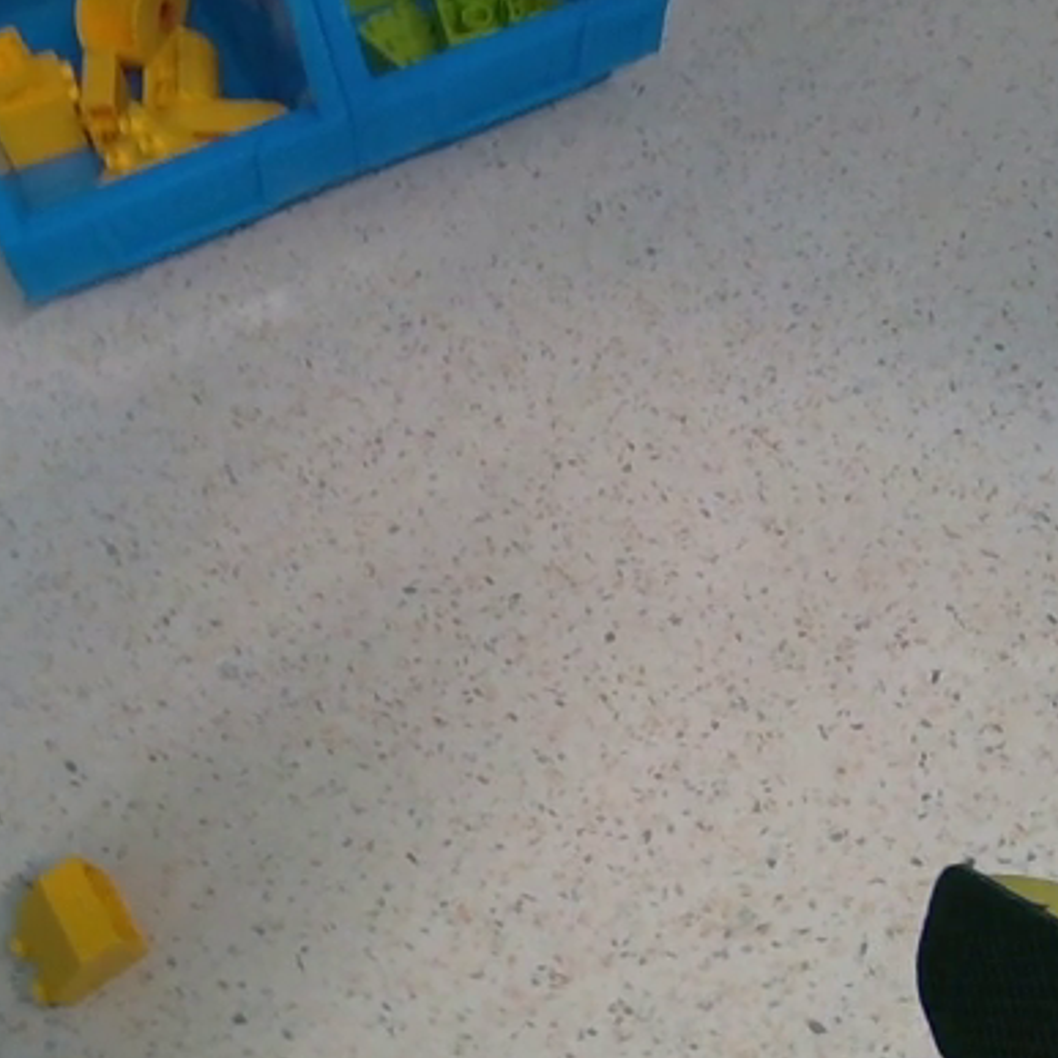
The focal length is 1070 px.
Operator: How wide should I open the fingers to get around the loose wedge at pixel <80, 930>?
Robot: 3.7 cm
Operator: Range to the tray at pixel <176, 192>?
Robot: 43.3 cm
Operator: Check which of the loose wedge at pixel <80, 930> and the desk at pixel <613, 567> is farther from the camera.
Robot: The desk
